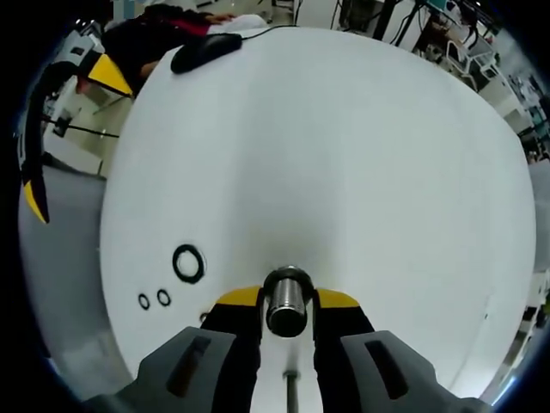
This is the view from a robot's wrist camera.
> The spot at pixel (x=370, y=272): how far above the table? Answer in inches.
0.0 in.
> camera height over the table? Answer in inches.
5.7 in.
